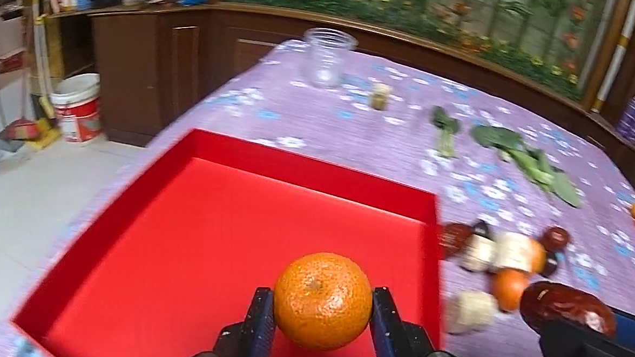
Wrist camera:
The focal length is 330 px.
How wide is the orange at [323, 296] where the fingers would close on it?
Roughly 1.3 inches
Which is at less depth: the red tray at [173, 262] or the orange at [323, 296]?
The orange
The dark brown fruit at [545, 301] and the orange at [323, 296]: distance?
Roughly 3.7 inches
